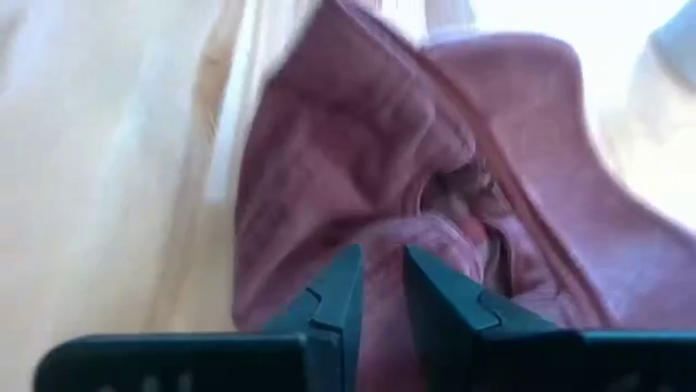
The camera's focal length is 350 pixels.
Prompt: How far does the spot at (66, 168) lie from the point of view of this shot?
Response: It's roughly 0.150 metres from the lens.

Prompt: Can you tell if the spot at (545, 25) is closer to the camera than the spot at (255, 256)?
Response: No.

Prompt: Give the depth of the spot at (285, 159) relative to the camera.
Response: Close to 0.137 metres.

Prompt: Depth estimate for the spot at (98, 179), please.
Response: Maybe 0.151 metres.

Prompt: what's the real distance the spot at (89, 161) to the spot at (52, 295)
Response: I'd say 0.057 metres.

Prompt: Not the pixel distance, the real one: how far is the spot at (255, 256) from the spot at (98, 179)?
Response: Roughly 0.080 metres.

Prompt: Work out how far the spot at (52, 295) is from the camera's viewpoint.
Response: About 0.130 metres from the camera.

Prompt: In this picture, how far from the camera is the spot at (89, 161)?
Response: Somewhere near 0.153 metres.

